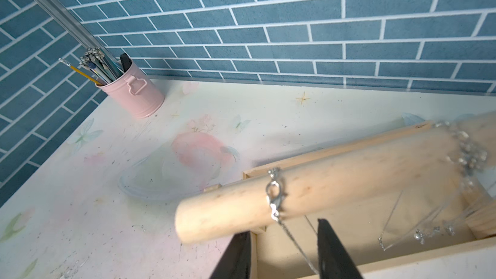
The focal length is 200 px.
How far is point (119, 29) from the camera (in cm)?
57.3
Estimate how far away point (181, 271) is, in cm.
30.7
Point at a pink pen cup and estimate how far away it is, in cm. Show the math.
Location: (132, 90)
Edge pixels: (120, 104), (148, 78)
Apparent size = sqrt((148 - 120)^2 + (104 - 78)^2) = 38 px
True size ≈ 9.0 cm
Distance = focal length * true size / apparent size = 200 * 9.0 / 38 = 47.4 cm
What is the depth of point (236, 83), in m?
0.545
